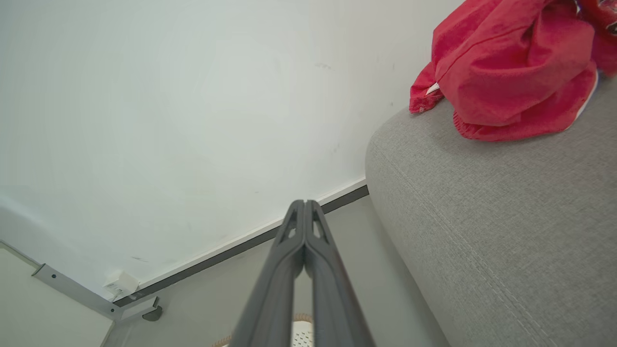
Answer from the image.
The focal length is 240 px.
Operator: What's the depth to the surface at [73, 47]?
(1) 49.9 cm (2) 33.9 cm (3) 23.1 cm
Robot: 1
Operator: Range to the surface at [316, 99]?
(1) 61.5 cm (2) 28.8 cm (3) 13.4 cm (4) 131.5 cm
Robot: 1
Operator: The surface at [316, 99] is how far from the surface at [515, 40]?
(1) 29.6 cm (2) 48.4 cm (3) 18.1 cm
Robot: 2
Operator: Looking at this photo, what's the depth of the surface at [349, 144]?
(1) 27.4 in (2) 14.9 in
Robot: 1
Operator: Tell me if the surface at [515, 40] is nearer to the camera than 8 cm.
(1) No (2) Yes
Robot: 1
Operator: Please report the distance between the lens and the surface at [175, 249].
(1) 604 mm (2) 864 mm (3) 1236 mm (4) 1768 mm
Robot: 2
